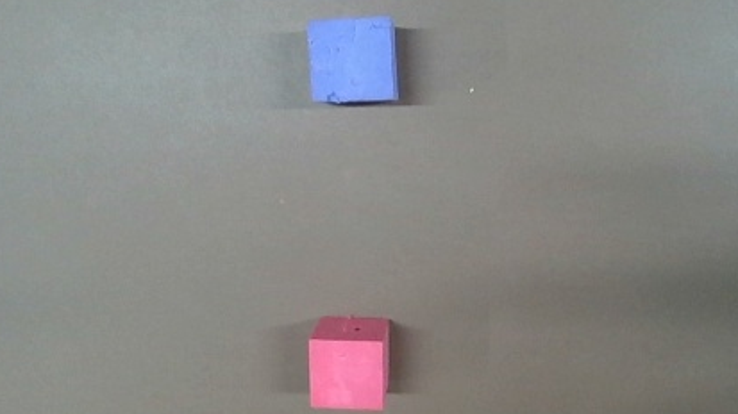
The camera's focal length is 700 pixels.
Give your best guess for how wide the red cube @ 347,363 is.
6.6cm
what depth is the purple cube @ 351,61 at
50.3cm
